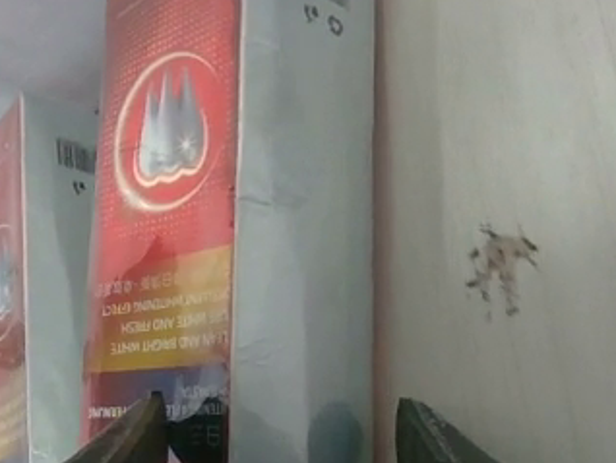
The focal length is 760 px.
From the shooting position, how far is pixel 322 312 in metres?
0.15

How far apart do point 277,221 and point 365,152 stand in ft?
0.11

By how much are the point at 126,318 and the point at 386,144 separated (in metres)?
0.07

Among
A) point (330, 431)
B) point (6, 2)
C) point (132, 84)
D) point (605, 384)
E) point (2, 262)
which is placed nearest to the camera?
point (605, 384)

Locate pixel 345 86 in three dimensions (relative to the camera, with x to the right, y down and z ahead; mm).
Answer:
(8, -32, 172)

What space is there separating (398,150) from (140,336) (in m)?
0.07

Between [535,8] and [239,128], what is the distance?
2.49 inches

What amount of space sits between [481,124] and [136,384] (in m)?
0.09

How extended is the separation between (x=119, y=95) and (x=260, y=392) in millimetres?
84

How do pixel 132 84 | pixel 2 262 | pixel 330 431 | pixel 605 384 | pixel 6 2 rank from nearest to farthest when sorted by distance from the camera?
pixel 605 384 → pixel 330 431 → pixel 132 84 → pixel 2 262 → pixel 6 2

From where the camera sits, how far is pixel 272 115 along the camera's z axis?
0.15m

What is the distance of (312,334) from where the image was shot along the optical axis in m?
0.15

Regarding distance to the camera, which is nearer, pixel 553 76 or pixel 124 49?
pixel 553 76

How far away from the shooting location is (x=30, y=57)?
1.235 ft

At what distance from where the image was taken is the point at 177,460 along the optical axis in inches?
5.57

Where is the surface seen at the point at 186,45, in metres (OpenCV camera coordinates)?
(-0.026, -0.040, 0.167)

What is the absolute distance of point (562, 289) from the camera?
0.450 feet

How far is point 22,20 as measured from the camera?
1.143 feet

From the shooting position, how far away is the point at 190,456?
13.9 centimetres

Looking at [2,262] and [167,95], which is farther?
[2,262]

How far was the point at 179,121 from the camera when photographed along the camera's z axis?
16.3 cm

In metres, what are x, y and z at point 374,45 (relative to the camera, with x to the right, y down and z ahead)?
(0.016, -0.043, 0.184)

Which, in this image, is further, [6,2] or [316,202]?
[6,2]
